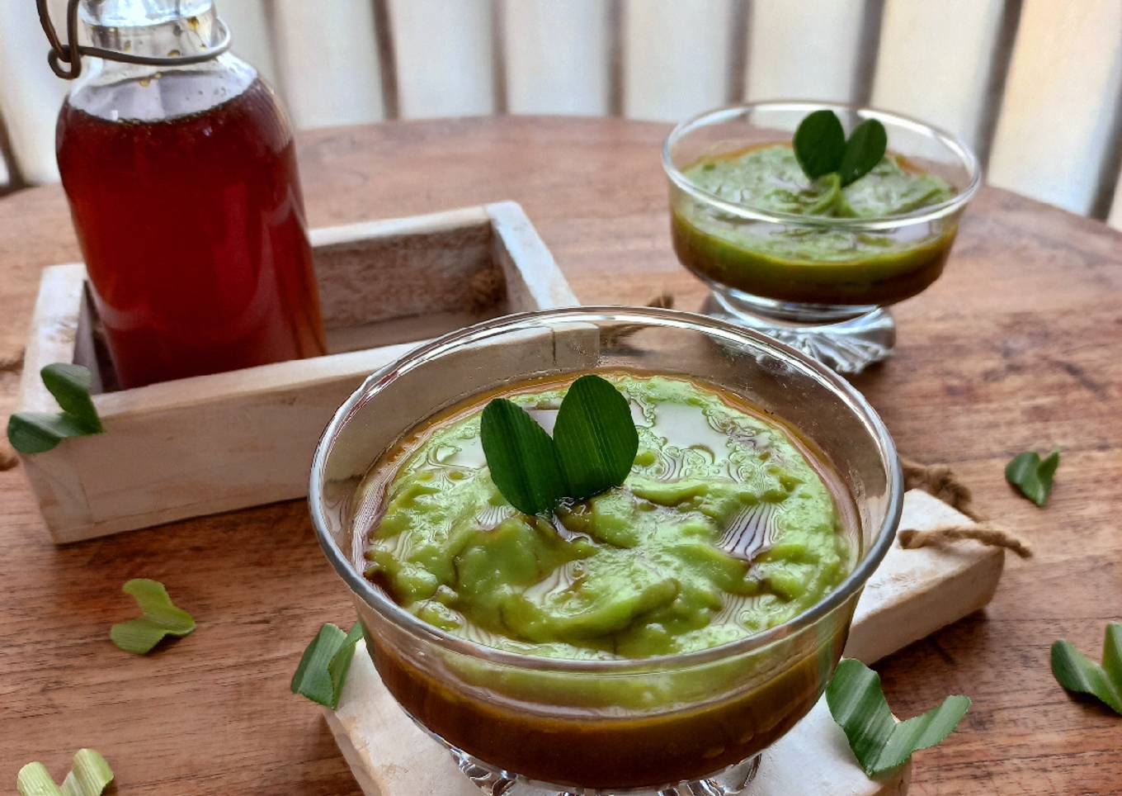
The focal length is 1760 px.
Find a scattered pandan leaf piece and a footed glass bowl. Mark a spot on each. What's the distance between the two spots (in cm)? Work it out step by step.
Scattered pandan leaf piece: pixel (564, 453), depth ≈ 30.8 cm
Footed glass bowl: pixel (614, 694), depth ≈ 27.1 cm
Offset across the image ≈ 3.7 cm
Depth offset = 30.8 - 27.1 = 3.7 cm
Straight-line distance = √(offset across the image² + depth offset²) = √(3.7² + 3.7²) = 5.2 cm
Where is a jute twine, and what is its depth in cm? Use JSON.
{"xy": [959, 502], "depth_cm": 39.4}
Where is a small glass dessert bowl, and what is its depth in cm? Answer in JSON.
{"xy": [560, 654], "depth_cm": 28.2}
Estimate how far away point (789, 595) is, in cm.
29.1
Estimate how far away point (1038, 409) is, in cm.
43.6
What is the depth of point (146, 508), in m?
0.396
